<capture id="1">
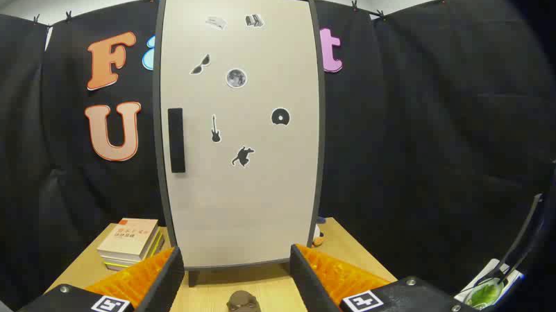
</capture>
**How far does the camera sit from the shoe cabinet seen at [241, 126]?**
45.7cm.

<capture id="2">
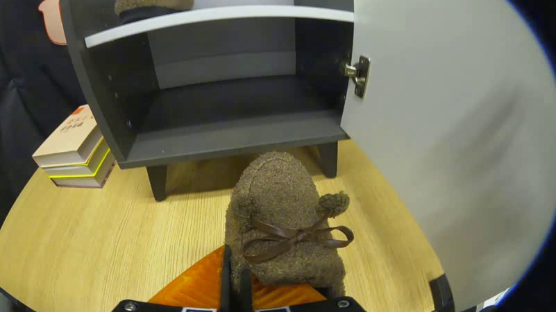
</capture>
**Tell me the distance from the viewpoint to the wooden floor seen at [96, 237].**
27.4cm.

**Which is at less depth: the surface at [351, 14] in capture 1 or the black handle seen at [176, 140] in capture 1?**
The black handle seen at [176, 140] in capture 1.

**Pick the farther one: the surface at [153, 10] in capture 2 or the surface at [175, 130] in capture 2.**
The surface at [175, 130] in capture 2.

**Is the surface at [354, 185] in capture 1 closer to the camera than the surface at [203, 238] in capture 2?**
No.

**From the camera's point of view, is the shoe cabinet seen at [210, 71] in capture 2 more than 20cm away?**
Yes.

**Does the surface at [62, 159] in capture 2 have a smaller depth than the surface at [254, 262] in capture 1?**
Yes.

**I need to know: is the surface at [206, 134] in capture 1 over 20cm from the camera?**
Yes.

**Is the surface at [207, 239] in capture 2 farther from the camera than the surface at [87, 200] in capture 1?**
No.

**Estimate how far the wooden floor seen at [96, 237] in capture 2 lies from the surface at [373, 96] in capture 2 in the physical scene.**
49.6cm.

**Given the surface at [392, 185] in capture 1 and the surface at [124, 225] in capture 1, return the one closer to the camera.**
The surface at [124, 225] in capture 1.

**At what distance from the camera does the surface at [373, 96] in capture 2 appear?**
26.1cm.

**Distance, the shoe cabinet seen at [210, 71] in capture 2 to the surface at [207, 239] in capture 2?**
42.6cm.

